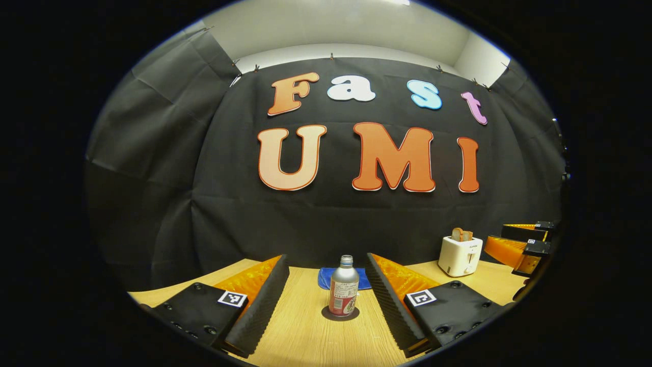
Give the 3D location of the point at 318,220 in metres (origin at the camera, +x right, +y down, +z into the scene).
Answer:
(-0.025, 0.140, 0.568)

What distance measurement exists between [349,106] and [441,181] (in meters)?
0.503

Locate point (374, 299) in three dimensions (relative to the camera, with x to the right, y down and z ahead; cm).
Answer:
(12.4, 32.9, 30.5)

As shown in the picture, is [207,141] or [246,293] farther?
[207,141]

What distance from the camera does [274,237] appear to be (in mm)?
590

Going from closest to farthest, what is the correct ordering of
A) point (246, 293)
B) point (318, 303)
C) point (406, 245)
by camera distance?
point (246, 293) < point (318, 303) < point (406, 245)

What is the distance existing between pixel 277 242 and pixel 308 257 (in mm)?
138

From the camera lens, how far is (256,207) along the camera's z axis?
605 millimetres

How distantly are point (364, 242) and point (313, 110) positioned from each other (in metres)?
0.624

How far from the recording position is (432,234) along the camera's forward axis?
526mm

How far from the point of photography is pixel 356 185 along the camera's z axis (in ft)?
1.822

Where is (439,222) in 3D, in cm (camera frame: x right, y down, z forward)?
(45.3, 16.5, 52.0)

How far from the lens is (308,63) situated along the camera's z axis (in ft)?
2.166

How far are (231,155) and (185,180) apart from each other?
252mm

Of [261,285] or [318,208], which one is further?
[318,208]

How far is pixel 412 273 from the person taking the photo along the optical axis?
0.298 feet

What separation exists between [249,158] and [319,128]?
0.321 meters

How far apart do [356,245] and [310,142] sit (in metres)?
0.462

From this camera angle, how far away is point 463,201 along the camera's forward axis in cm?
50.6

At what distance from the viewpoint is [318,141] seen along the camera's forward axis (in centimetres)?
58.4

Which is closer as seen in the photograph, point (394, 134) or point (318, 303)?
point (318, 303)

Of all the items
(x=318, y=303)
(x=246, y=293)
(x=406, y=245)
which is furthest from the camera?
(x=406, y=245)

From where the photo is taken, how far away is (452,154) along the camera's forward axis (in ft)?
1.686
